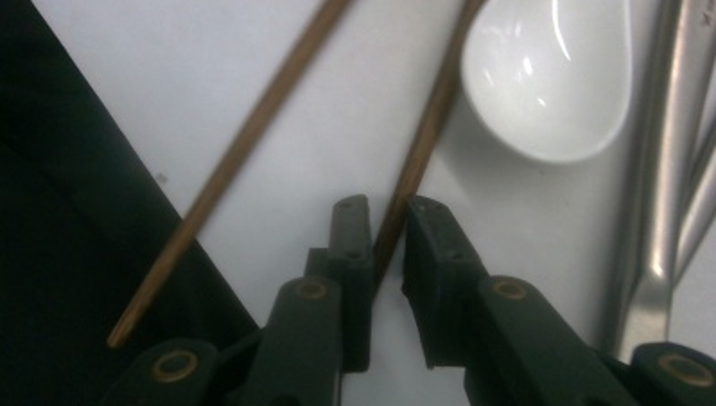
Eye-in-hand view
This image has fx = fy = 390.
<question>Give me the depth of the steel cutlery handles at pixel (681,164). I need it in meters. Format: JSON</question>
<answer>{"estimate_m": 0.105}</answer>
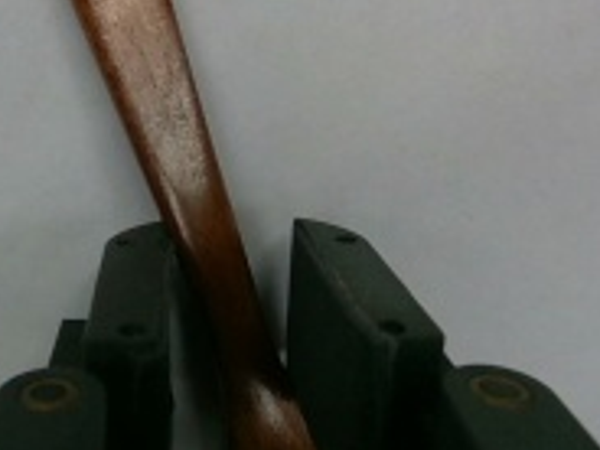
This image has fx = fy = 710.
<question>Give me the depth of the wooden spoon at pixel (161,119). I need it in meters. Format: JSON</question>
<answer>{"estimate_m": 0.090}</answer>
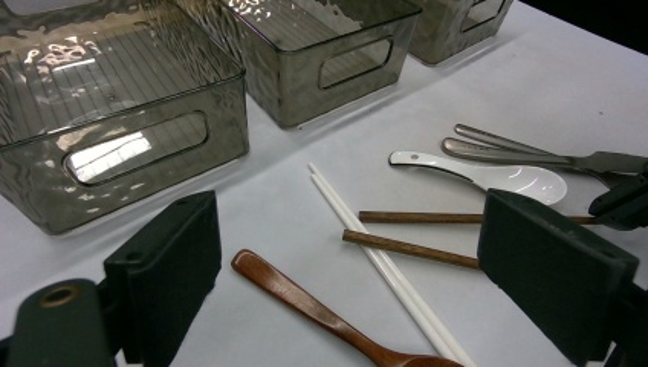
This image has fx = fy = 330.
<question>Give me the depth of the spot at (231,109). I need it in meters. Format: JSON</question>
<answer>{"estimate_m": 0.231}</answer>
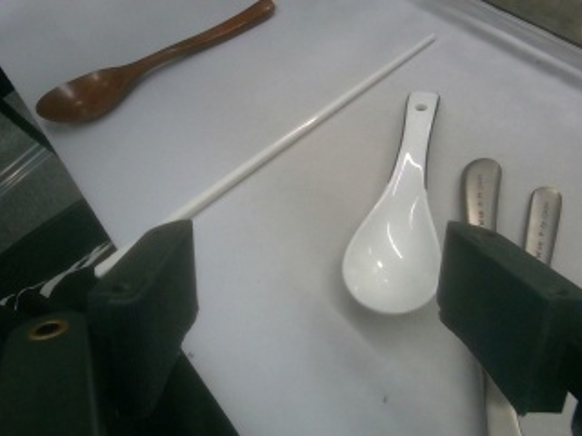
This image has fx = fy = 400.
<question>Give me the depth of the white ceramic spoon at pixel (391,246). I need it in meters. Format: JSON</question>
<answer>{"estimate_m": 0.186}</answer>
